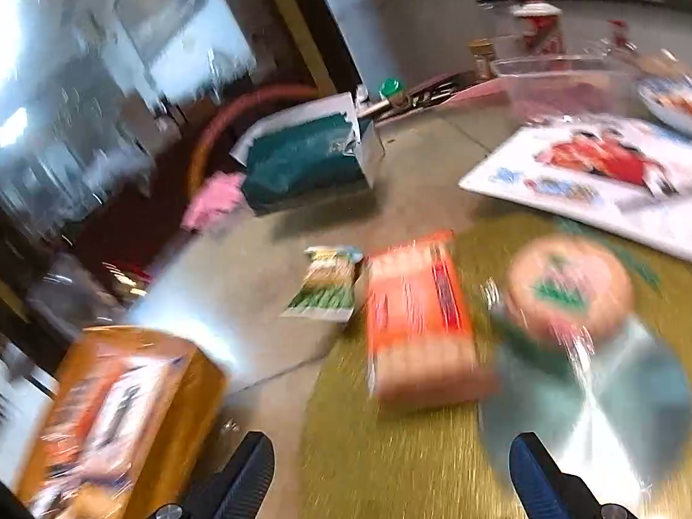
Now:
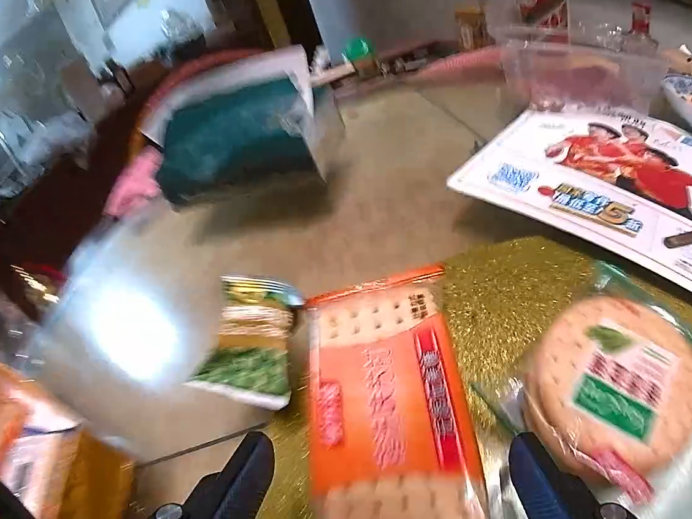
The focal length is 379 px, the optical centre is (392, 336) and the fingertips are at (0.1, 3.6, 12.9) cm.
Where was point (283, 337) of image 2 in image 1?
[349, 280]
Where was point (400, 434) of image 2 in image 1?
[422, 317]
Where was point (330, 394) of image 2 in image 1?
[380, 302]
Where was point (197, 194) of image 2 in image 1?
[275, 203]
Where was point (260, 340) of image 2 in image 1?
[334, 280]
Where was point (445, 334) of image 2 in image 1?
[453, 267]
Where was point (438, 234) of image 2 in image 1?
[456, 222]
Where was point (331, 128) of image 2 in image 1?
[374, 151]
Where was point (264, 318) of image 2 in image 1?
[336, 266]
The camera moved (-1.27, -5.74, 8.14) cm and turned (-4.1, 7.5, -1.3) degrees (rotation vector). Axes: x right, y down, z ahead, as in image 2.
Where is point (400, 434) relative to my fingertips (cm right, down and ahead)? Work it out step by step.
In image 1: (422, 317)
Lens distortion: small
With the camera's turn undone = (422, 317) rotated by (4.1, -7.5, 1.3) degrees = (373, 290)
Shift in y = 290 - 434 = -144 px
Pixels from centre = 290 - 336 = -46 px
Depth = (focal length * move down - pixels from centre * move ahead) / shift = (379 * (-5.74) - (-46) * 8.14) / (-144) = (-2175.46 - (-374.44)) / (-144) = -1801.02 / (-144) = 12.5 cm
Right of the camera = (x - centre x) * depth / focal length = (400 - 392) * 12.5 / 379 = 0.3 cm
Down from the camera = (y - centre y) * depth / focal length = (434 - 336) * 12.5 / 379 = 3.2 cm
Offset = (right, down, depth) - fingertips = (0.3, 3.2, 12.5) - (0.1, 3.6, 12.9) = (0.2, -0.4, -0.4) cm
Between the fingers? yes
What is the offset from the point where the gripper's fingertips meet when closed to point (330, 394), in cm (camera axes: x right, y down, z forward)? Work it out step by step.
In image 1: (380, 302)
Lens distortion: small
With the camera's turn undone = (380, 302) rotated by (4.1, -7.5, 1.3) degrees = (331, 273)
Shift in y = 273 - 394 = -121 px
Pixels from centre = 273 - 336 = -63 px
Depth = (focal length * move down - pixels from centre * move ahead) / shift = (379 * (-5.74) - (-63) * 8.14) / (-121) = (-2175.46 - (-512.82)) / (-121) = -1662.64 / (-121) = 13.7 cm
Right of the camera = (x - centre x) * depth / focal length = (330 - 392) * 13.7 / 379 = -2.2 cm
Down from the camera = (y - centre y) * depth / focal length = (394 - 336) * 13.7 / 379 = 2.1 cm
Offset = (right, down, depth) - fingertips = (-2.2, 2.1, 13.7) - (0.1, 3.6, 12.9) = (-2.3, -1.5, 0.8) cm
Between the fingers? maybe
